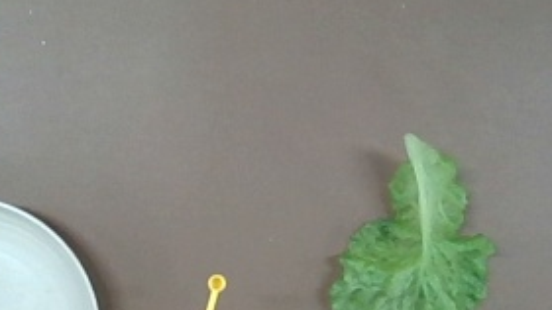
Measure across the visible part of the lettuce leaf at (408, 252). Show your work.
Physical span ≈ 10.5 cm
Endpoints: (361, 227), (484, 294)
Span in pixels = sqrt((484 - 361)^2 + (294 - 227)^2) = 140 px
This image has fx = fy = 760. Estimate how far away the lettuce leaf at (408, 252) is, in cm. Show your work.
Distance = focal length * physical span / span in pixels = 760 * 10.5 / 140 = 57.0 cm
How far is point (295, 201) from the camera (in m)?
0.573
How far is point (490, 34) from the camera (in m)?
0.558
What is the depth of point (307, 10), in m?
0.557
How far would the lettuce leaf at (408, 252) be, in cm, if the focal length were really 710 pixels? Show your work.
Distance = focal length * physical span / span in pixels = 710 * 10.5 / 140 = 53.2 cm
